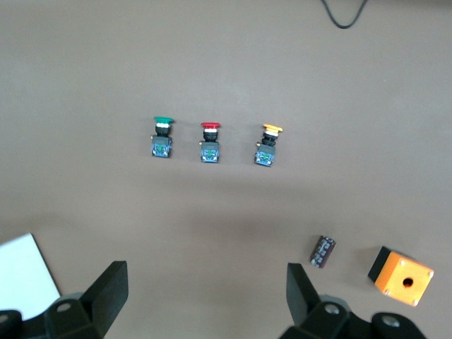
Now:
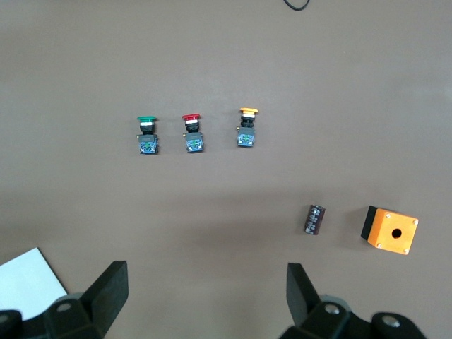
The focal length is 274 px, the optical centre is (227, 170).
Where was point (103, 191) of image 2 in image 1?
[107, 187]
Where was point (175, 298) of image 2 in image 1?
[165, 307]
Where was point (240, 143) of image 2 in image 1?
[258, 160]
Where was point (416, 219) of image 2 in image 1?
[431, 271]
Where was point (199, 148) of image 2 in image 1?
[214, 159]
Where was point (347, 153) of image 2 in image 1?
[368, 188]
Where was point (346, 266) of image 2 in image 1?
[347, 304]
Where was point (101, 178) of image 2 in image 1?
[107, 173]
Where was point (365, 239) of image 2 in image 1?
[372, 281]
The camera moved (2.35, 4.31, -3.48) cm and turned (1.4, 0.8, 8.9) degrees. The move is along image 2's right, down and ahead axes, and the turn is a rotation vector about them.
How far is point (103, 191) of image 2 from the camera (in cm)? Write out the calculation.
Match in image 1: (107, 187)
Lens distortion: small
Without the rotation = (107, 187) rotated by (-1.4, -0.8, -8.9) degrees = (107, 213)
Disparity in y = 213 - 191 = 22 px
Pixels from centre = 213 - 170 = 43 px
Depth = (focal length * move down - pixels from centre * move ahead) / disparity = (274 * 4.31 - 43 * (-3.48)) / 22 = (1180.94 - (-149.64)) / 22 = 1330.58 / 22 = 60.5 cm
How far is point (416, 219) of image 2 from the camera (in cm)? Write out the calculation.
Match in image 1: (431, 271)
Lens distortion: small
Without the rotation = (431, 271) rotated by (-1.4, -0.8, -8.9) degrees = (440, 245)
Disparity in y = 245 - 219 = 26 px
Pixels from centre = 245 - 170 = 75 px
Depth = (focal length * move down - pixels from centre * move ahead) / disparity = (274 * 4.31 - 75 * (-3.48)) / 26 = (1180.94 - (-261)) / 26 = 1441.94 / 26 = 55.5 cm
